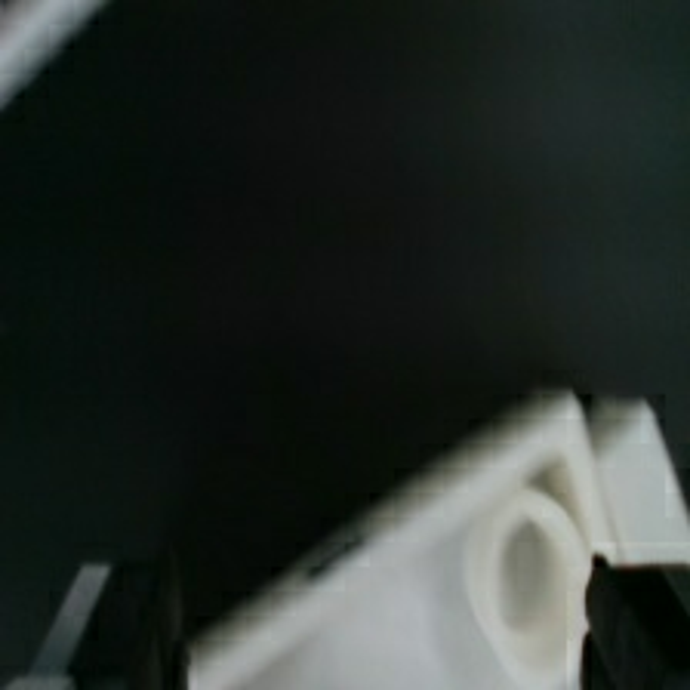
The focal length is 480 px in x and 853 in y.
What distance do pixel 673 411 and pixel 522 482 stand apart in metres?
0.066

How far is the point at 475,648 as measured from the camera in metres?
0.175

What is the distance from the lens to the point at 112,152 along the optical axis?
184mm

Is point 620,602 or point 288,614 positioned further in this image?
point 288,614

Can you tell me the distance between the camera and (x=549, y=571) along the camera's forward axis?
166mm

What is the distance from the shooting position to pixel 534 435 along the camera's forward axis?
15.8 centimetres

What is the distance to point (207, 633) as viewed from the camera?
18.0 cm

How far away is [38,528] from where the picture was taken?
182mm

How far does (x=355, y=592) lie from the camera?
0.562 ft

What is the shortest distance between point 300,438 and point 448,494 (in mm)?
55

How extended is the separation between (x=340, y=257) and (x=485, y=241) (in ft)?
0.178

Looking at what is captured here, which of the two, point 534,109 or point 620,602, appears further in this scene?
point 534,109

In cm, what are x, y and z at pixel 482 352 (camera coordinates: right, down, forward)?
(4.9, 0.3, 18.1)

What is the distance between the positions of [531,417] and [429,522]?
0.042 meters

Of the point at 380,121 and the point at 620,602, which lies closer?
the point at 620,602

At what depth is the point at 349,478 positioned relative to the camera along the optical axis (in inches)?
7.11

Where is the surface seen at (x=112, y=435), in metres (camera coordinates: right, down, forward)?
(-0.089, 0.020, 0.182)

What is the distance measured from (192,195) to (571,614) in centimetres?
15.7

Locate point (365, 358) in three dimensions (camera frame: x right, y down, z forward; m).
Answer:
(0.006, 0.004, 0.181)

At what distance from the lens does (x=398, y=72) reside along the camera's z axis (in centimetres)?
18.3

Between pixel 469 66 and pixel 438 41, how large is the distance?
0.013 metres
